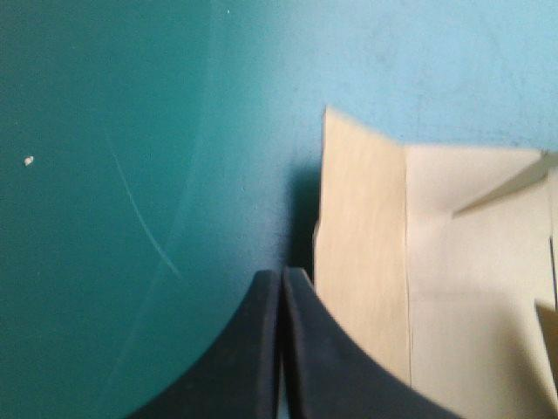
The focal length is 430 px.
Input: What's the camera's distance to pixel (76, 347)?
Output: 26.5 cm.
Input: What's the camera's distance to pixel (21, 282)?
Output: 26.7 cm.
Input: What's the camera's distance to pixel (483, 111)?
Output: 31.7 cm.
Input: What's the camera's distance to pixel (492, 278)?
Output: 28.1 cm.
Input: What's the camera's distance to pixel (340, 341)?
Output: 8.1 cm.
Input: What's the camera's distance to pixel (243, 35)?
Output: 30.6 cm.
